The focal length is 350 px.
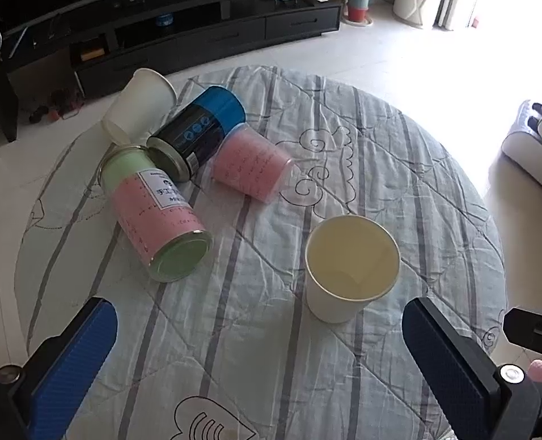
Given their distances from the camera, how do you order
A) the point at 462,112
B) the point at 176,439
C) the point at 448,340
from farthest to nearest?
the point at 462,112, the point at 176,439, the point at 448,340

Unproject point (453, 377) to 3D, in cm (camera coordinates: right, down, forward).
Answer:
(4.9, 4.3, 7.8)

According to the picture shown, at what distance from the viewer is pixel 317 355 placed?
0.959 feet

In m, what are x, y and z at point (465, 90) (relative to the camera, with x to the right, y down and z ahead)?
(1.179, -0.759, 1.765)

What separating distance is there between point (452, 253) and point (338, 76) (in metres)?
1.594

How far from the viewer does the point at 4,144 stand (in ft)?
4.537

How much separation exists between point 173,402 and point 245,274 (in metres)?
0.139

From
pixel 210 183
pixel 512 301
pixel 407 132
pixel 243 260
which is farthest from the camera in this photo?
pixel 512 301

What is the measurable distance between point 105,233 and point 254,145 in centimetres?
18.6

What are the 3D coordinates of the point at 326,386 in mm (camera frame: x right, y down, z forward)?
(49, 145, 277)

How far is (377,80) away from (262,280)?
1718mm

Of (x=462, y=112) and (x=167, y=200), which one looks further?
(x=462, y=112)

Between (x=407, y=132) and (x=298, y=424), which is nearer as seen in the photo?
(x=298, y=424)

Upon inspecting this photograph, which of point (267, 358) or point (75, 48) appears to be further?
point (75, 48)

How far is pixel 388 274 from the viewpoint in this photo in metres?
0.259

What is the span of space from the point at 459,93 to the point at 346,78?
716mm

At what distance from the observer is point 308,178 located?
0.402 m

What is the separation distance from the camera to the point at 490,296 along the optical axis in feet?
1.062

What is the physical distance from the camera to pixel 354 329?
1.008 ft

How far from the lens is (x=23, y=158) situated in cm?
133.0

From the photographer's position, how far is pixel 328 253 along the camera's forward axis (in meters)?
0.290

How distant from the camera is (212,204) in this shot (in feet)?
1.240

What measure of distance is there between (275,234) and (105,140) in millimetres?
263
